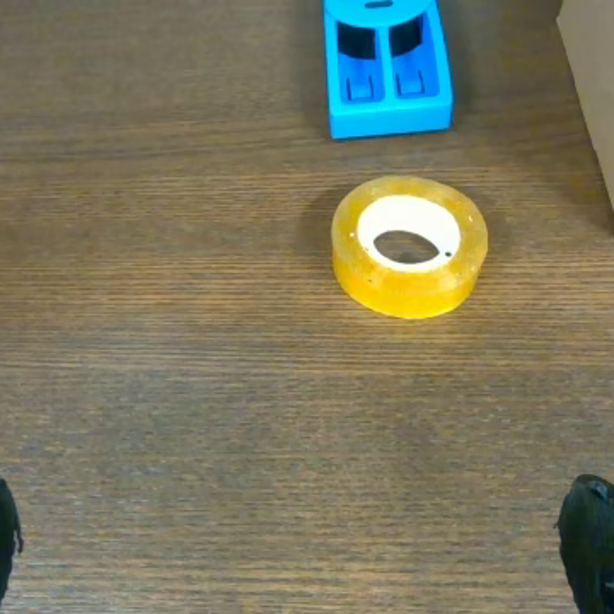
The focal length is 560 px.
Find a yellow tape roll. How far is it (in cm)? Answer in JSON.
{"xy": [413, 205], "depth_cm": 21.2}
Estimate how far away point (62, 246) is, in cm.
24.1
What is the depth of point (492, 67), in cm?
26.6
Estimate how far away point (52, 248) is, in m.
0.24
